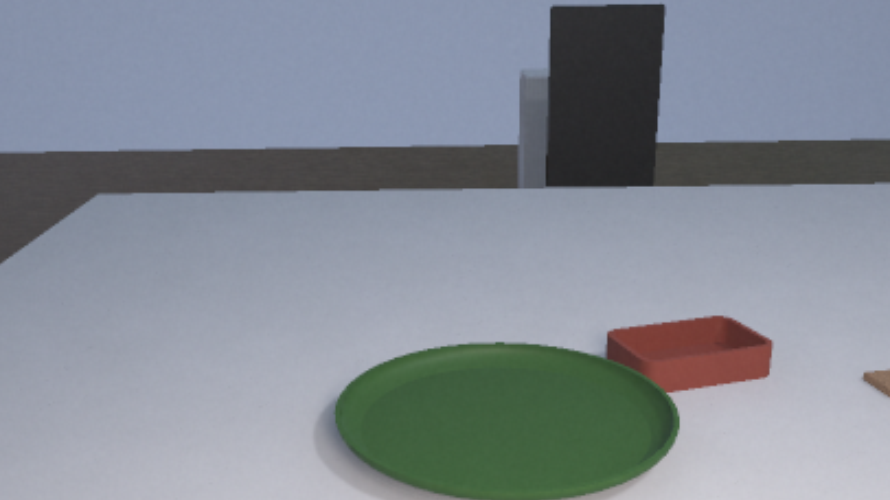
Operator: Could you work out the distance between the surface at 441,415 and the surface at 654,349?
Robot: 212 mm
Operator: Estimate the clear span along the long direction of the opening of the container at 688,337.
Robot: 106 mm
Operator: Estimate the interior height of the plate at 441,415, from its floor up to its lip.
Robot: 14 mm
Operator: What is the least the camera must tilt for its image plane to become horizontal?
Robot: 74°
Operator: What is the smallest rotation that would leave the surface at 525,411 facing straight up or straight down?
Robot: 0°
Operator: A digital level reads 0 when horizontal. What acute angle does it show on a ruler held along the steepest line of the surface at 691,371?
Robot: 90°
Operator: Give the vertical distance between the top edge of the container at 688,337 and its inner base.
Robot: 22 mm
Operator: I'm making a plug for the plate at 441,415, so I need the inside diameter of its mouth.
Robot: 229 mm
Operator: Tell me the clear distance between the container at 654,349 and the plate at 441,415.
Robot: 6 mm
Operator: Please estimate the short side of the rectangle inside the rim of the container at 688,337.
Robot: 63 mm
